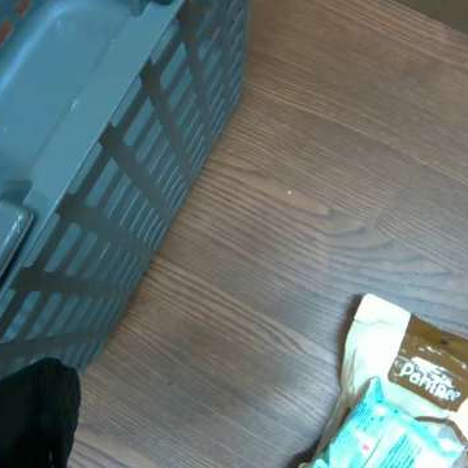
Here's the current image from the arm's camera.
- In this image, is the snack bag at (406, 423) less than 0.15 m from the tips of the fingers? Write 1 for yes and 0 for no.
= 0
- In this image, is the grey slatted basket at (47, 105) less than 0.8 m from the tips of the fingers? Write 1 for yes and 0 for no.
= 1
